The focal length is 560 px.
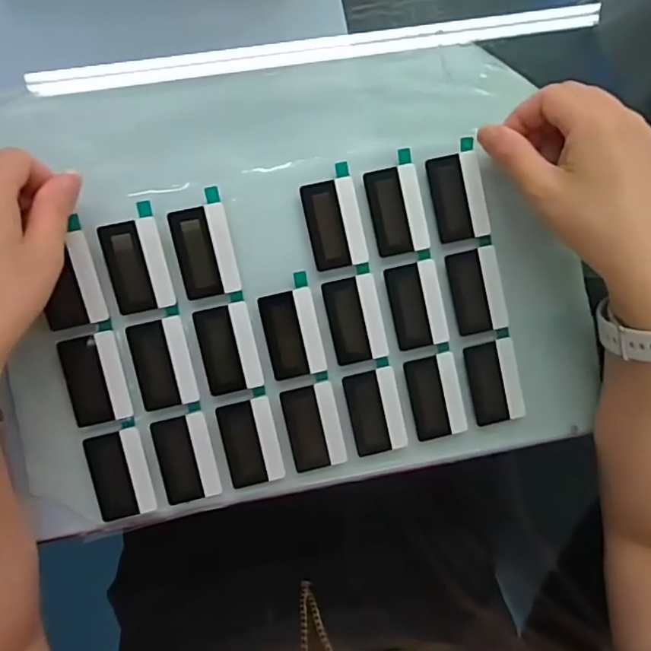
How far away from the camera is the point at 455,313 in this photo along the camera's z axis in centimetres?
36.4

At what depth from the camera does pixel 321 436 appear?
0.360 meters

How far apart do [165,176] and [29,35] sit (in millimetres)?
114

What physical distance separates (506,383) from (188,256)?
0.726 feet

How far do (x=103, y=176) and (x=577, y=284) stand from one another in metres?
0.311

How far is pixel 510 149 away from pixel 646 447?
0.660ft

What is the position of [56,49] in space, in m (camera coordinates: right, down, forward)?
(-0.165, -0.169, 0.342)

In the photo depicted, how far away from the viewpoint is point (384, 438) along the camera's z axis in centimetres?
36.6

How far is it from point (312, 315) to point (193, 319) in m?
0.074

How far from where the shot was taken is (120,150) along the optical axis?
1.103 feet

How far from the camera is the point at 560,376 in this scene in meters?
0.385

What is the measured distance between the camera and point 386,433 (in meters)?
0.365

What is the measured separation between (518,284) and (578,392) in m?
0.090

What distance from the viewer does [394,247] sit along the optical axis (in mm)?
355

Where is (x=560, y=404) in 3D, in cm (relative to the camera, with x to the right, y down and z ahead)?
(16.3, 5.4, 38.6)

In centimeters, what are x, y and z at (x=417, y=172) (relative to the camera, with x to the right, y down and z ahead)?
(5.8, -9.7, 35.3)

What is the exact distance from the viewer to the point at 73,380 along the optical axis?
341 mm

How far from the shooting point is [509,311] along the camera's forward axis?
0.368 metres
